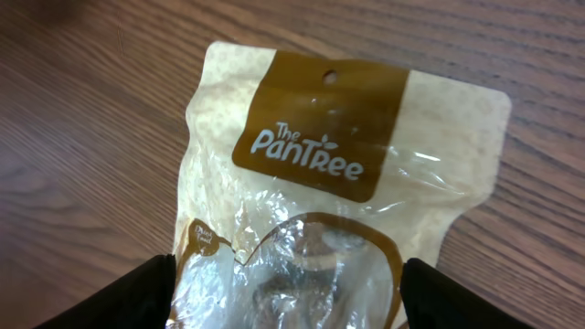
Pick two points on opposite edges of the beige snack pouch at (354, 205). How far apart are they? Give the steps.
True span ≈ 15.1 cm
Endpoints: (178, 182), (454, 218)
Span in the image = √((454 − 178)² + (218 − 182)²) = 278 px
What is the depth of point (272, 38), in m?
0.16
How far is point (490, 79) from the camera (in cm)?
13.1
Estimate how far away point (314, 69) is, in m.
0.15
